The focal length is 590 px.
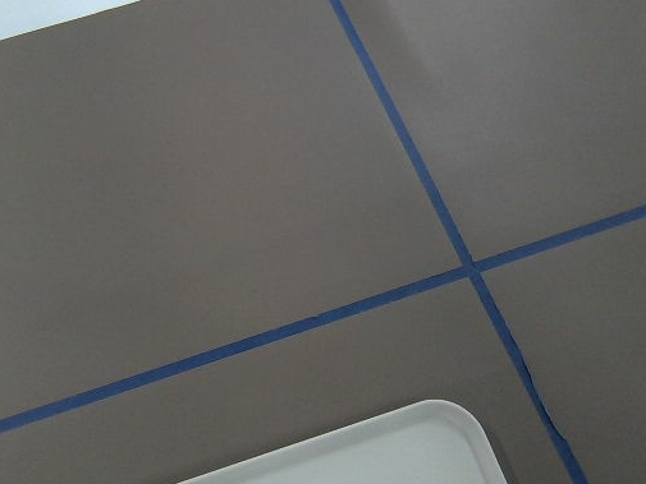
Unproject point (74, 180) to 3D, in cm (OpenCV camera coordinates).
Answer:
(-22.5, -5.6, 53.1)

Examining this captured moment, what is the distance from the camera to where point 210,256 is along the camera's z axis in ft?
1.629

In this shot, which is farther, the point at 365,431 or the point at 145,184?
the point at 145,184

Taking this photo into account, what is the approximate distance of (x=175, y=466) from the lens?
16.56 inches

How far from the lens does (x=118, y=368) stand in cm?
45.3

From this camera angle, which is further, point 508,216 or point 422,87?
point 422,87

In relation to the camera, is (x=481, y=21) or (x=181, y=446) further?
(x=481, y=21)

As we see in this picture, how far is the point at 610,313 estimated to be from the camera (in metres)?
0.472

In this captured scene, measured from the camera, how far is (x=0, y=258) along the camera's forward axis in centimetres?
49.6

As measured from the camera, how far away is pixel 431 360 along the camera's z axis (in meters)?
0.456

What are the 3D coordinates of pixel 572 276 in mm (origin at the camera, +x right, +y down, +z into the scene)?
(199, 28, 486)

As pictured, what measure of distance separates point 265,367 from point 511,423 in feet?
0.607

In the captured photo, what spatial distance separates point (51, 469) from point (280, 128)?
1.125 feet

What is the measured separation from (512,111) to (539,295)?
181mm

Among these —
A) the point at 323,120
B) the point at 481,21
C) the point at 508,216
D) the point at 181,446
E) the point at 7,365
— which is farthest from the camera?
the point at 481,21

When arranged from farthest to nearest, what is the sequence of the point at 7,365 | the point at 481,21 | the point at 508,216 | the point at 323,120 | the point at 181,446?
the point at 481,21
the point at 323,120
the point at 508,216
the point at 7,365
the point at 181,446

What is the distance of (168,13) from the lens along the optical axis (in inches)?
24.47

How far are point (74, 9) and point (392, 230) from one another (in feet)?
1.373

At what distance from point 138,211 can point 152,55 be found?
0.179 m

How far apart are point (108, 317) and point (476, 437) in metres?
0.298

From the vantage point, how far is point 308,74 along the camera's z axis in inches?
22.94

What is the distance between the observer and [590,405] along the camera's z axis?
44.1 centimetres

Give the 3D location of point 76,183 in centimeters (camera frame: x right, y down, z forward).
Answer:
(-22.3, -5.3, 53.0)
